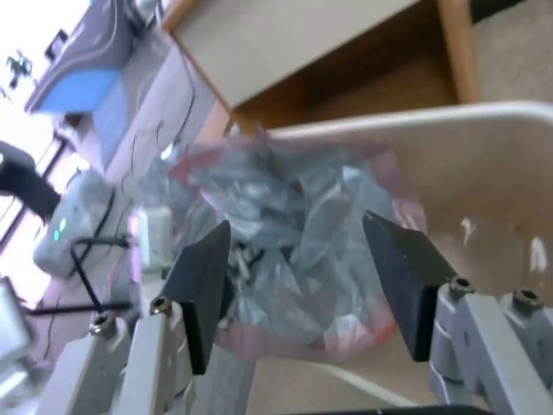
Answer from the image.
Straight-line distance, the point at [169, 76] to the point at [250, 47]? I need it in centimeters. 180.1 centimeters
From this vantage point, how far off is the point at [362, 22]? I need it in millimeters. 400 millimeters
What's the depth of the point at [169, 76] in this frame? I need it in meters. 2.027 meters
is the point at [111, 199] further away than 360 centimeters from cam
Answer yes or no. no
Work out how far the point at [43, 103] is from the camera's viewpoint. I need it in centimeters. 392.8 centimeters
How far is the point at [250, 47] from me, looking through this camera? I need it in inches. 18.3 inches
